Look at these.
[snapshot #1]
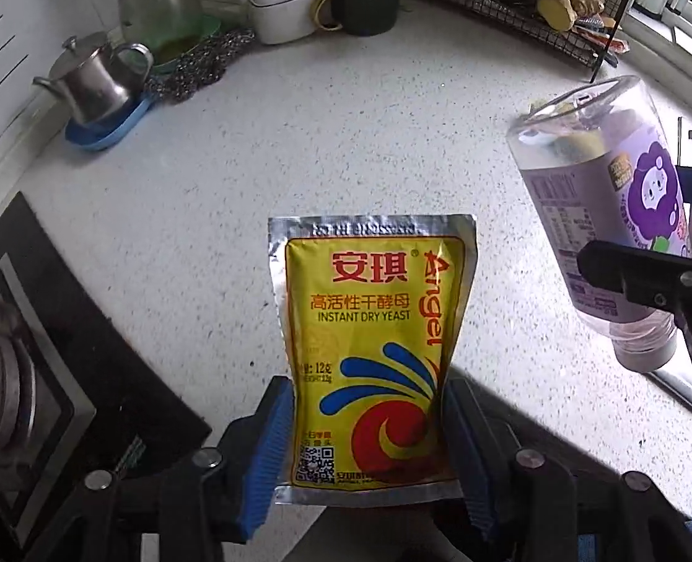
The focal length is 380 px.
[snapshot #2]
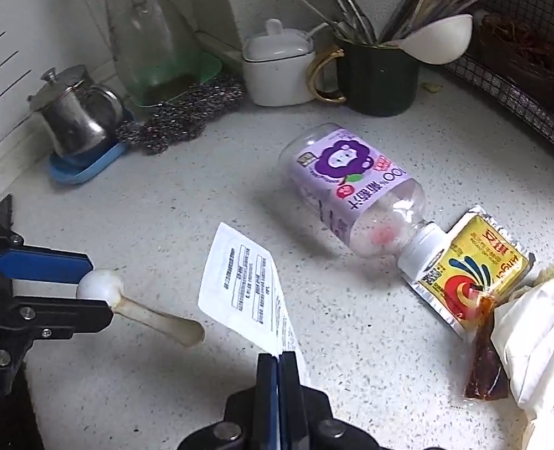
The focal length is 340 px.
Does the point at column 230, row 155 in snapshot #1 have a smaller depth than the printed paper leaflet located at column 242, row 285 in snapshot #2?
No.
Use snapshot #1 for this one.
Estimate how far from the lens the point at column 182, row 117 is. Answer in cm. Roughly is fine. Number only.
35
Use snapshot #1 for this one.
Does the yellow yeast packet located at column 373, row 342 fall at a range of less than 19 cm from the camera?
Yes.
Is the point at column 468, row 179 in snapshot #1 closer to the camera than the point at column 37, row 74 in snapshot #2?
Yes.
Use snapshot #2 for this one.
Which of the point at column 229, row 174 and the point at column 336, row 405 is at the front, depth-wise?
point at column 336, row 405
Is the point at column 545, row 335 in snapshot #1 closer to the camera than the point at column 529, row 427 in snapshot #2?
No.
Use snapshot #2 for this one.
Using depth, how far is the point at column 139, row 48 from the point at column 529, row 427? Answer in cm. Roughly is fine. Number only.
54
